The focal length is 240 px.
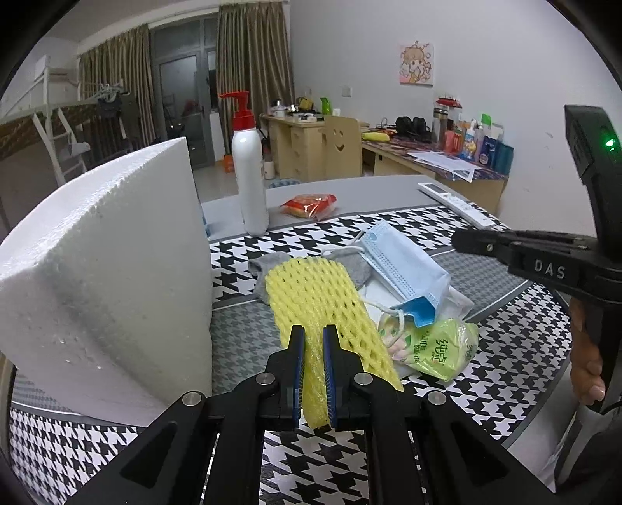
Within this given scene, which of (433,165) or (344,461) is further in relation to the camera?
(433,165)

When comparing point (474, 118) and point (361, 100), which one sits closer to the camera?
point (474, 118)

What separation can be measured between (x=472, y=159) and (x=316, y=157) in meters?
1.070

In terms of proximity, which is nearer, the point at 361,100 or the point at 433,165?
the point at 433,165

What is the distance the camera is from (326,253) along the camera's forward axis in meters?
0.303

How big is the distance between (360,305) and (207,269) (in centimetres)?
15.4

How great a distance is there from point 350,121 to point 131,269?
3.493 feet

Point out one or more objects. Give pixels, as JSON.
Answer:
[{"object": "yellow net", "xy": [315, 295]}]

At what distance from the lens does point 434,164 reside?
656 millimetres

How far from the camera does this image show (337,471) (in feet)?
0.384

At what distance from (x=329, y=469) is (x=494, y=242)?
7.72 inches

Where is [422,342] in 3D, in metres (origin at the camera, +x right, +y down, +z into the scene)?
(0.083, 0.054, 0.162)

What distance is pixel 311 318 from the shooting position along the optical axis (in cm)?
14.0

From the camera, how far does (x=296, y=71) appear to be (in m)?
2.431

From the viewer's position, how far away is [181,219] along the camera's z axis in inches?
6.12

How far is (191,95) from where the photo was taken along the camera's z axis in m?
2.412

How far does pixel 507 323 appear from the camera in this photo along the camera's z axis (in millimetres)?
197

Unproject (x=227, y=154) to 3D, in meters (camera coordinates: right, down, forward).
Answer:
(-1.238, -1.670, 3.009)
